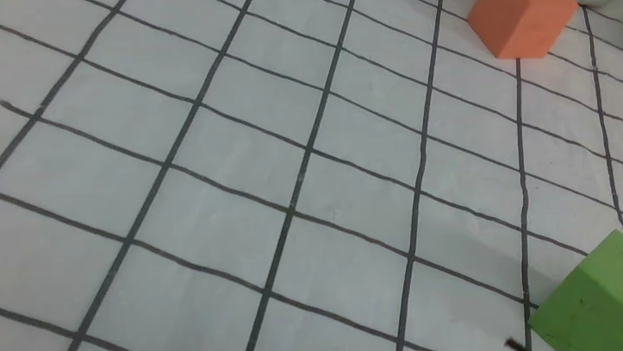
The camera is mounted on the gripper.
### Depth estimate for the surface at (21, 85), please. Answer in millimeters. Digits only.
281

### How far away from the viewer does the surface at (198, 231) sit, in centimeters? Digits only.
26.2

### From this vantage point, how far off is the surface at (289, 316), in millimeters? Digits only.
250

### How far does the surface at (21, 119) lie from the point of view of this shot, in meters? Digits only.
0.270

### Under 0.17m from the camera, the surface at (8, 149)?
no

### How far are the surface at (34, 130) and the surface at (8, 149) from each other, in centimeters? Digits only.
1.3

